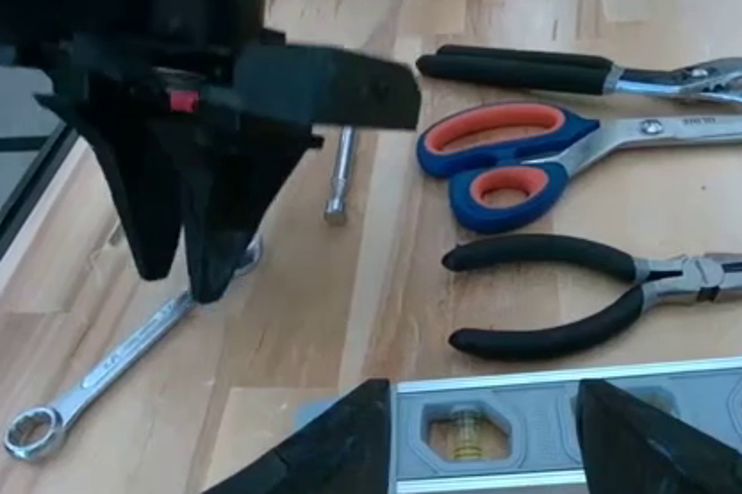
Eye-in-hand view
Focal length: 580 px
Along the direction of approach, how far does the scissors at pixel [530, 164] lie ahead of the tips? About 7.0 inches.
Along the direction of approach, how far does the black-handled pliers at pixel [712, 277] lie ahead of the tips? About 4.6 inches.
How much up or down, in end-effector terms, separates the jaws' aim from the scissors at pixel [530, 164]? 0.8 inches up.
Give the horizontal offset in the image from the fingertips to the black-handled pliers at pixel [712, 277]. 3.8 inches right.
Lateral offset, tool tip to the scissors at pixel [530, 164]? 1.3 inches right.
